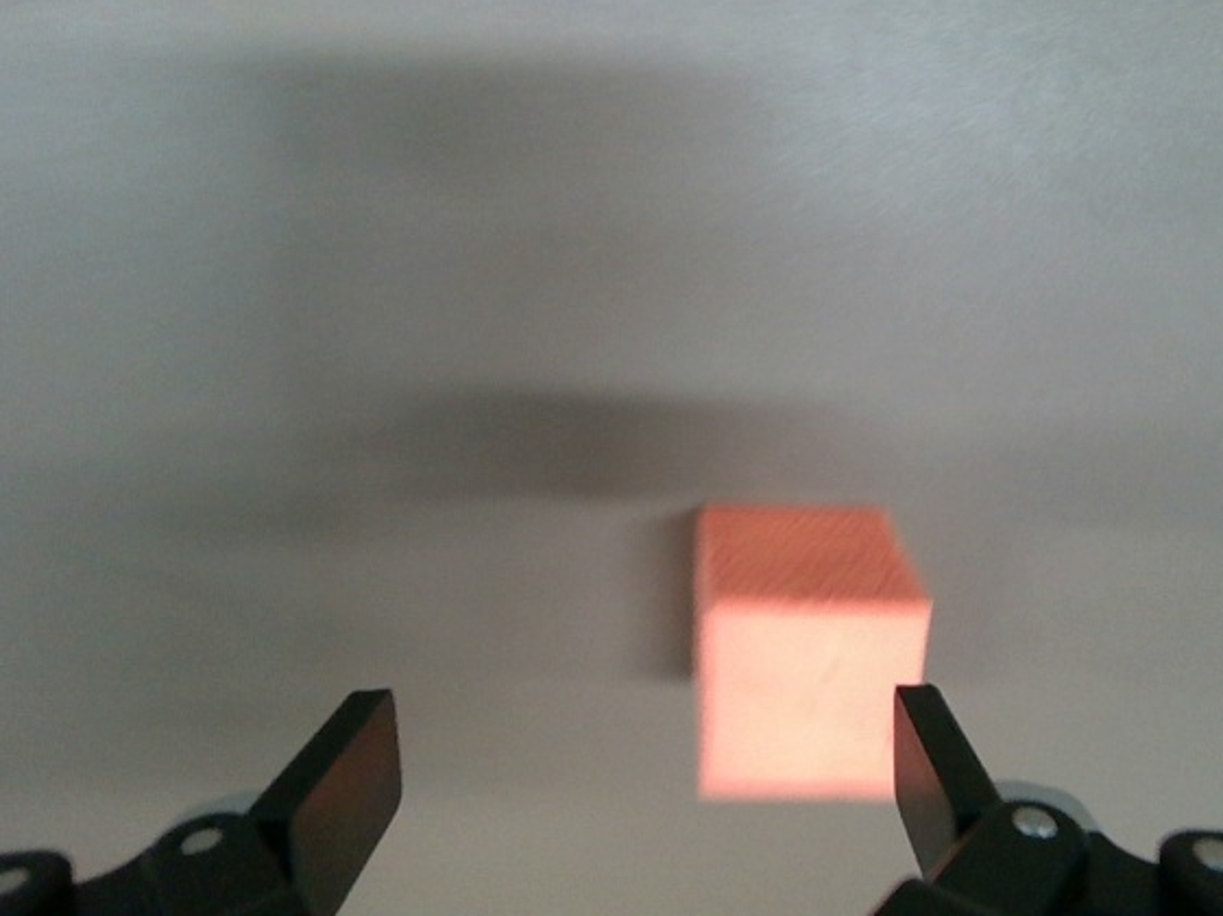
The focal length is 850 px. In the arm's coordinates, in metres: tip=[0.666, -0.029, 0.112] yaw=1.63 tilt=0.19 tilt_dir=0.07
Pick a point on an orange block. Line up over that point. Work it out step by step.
Orange block: pixel (812, 627)
Spot straight below the gripper: (665, 469)
Offset right in the image ≈ 0.042 m
Offset up in the image ≈ -0.025 m
Image right, in the arm's axes = (cos(yaw), sin(yaw)) = (cos(1.63), sin(1.63)) = (-0.059, 0.998)
Image up, in the arm's axes = (-sin(yaw), cos(yaw)) = (-0.998, -0.059)
Move = offset right × image right + offset up × image up = 0.042 × (-0.059, 0.998) + (-0.025) × (-0.998, -0.059) = (0.022, 0.043) m
New position = tip + move = (0.666, -0.029) + (0.022, 0.043) = (0.688, 0.014) m
Distance to move = √(0.022² + 0.043²) = 0.048 m
Lined up to begin with (within 0.02 m)? 0.048 ≥ 0.02, so no
